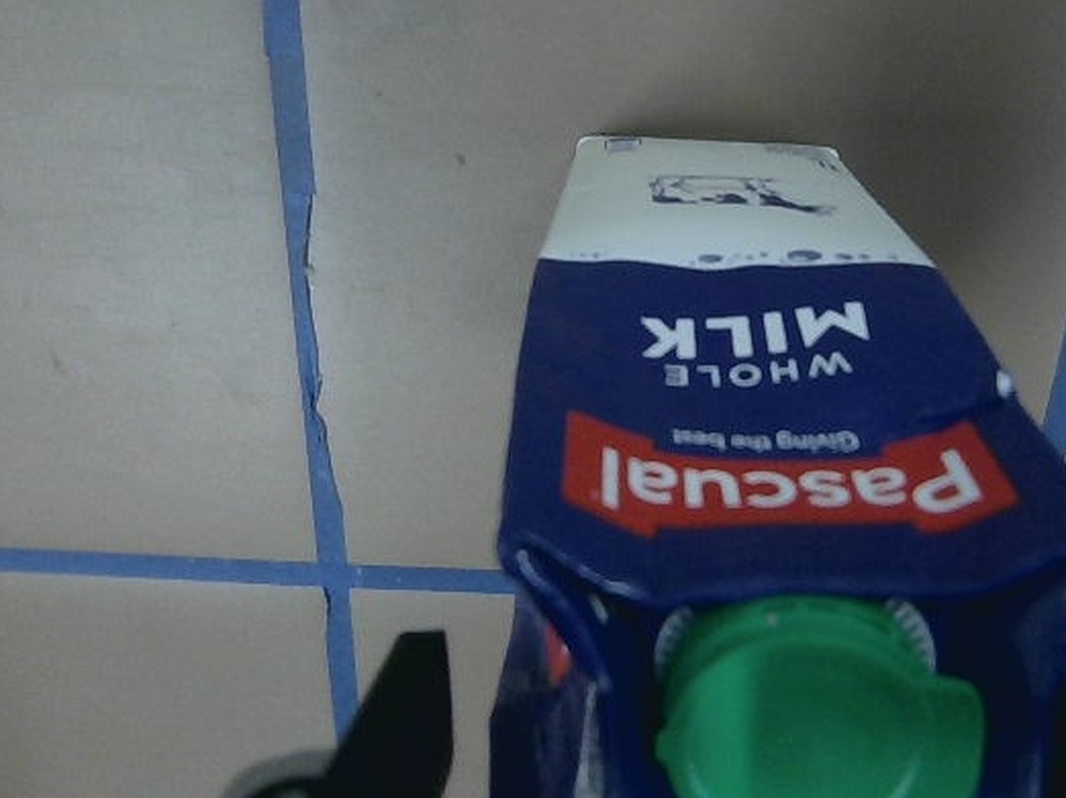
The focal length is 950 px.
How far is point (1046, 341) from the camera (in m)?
0.29
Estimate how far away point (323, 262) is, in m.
0.29
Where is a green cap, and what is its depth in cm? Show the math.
Pixel: (801, 717)
Opposite edges: (664, 697), (979, 697)
Size in pixels = 979 - 664 = 315 px
Actual size ≈ 3.4 cm
Distance from the camera = focal length * actual size / size in pixels = 950 * 3.4 / 315 = 10.3 cm
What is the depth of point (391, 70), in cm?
26.6
